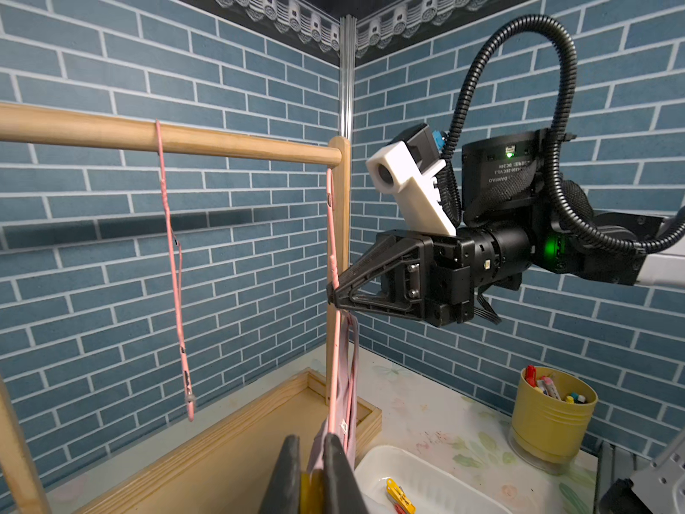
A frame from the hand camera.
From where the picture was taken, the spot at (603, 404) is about 666 millimetres away.
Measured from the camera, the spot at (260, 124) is 714 millimetres away.
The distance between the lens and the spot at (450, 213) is 281 millimetres.
